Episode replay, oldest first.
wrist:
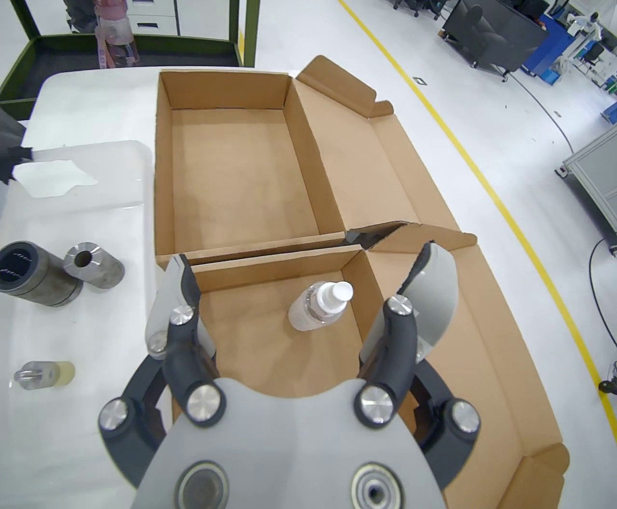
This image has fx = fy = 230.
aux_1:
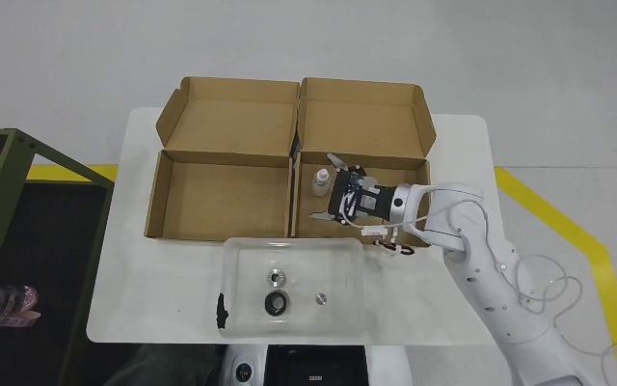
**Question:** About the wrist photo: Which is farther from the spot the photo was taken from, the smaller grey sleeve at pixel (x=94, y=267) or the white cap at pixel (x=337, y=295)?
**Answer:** smaller grey sleeve

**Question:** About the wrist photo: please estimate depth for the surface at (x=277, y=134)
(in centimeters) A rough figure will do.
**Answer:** 42

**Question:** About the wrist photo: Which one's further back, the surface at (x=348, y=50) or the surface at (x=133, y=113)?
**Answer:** surface at (x=348, y=50)

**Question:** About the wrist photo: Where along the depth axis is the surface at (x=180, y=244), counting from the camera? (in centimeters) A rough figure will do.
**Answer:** 30

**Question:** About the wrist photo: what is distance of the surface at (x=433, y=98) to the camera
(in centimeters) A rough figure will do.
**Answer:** 188

